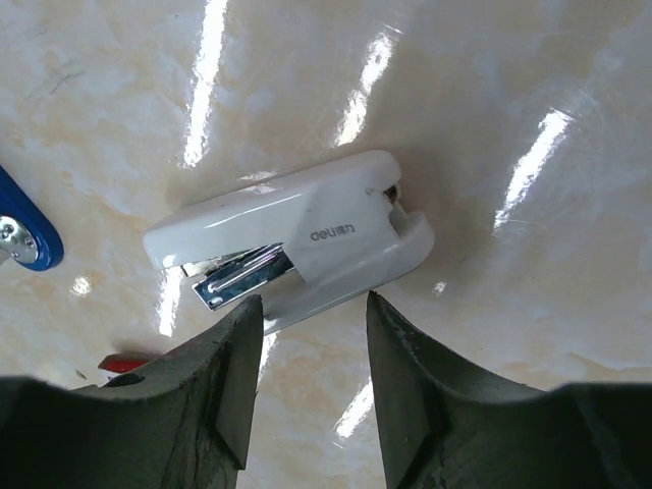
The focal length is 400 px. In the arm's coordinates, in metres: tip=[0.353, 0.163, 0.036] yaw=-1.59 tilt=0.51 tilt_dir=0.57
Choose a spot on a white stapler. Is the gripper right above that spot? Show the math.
White stapler: at (331, 223)
Spot straight below the gripper: (315, 302)
Gap right in the picture ≈ 0.007 m
Gap up in the picture ≈ 0.035 m
Picture right, in the arm's axes = (cos(yaw), sin(yaw)) = (cos(-1.59), sin(-1.59)) = (-0.019, -1.000)
Picture up, in the arm's axes = (-sin(yaw), cos(yaw)) = (1.000, -0.019)
Move = gap right * picture right + gap up * picture up = 0.007 * (-0.019, -1.000) + 0.035 * (1.000, -0.019) = (0.035, -0.008) m
Target = tip + move = (0.353, 0.163) + (0.035, -0.008) = (0.388, 0.155) m
Distance to move = sqrt(0.035^2 + (-0.008)^2) = 0.036 m
Lined up (within 0.02 m)? 0.036 >= 0.02, so no
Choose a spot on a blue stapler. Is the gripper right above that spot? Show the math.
Blue stapler: at (31, 239)
Spot straight below the gripper: (315, 302)
Gap right in the picture ≈ -0.160 m
Gap up in the picture ≈ -0.005 m (measured in the arm's xy plane; from this camera angle, the point appears above the landing spot)
Picture right, in the arm's axes = (cos(yaw), sin(yaw)) = (cos(-1.59), sin(-1.59)) = (-0.019, -1.000)
Picture up, in the arm's axes = (-sin(yaw), cos(yaw)) = (1.000, -0.019)
Move = gap right * picture right + gap up * picture up = -0.160 * (-0.019, -1.000) + (-0.005) * (1.000, -0.019) = (-0.002, 0.160) m
Target = tip + move = (0.353, 0.163) + (-0.002, 0.160) = (0.351, 0.323) m
Distance to move = sqrt((-0.002)^2 + 0.160^2) = 0.160 m
Lined up (within 0.02 m)? 0.160 >= 0.02, so no
